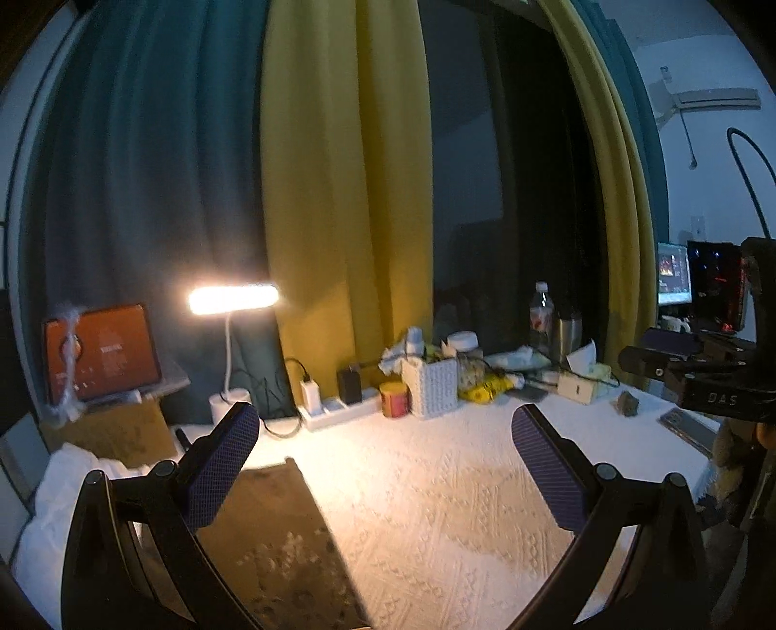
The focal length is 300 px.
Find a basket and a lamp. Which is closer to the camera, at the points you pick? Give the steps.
Basket: at (432, 384), depth ≈ 56.3 cm
Lamp: at (206, 300), depth ≈ 36.6 cm
Depths: 36.6 < 56.3
Closer: lamp
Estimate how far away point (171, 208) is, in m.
0.394
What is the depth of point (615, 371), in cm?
69.5
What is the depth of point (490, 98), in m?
0.961
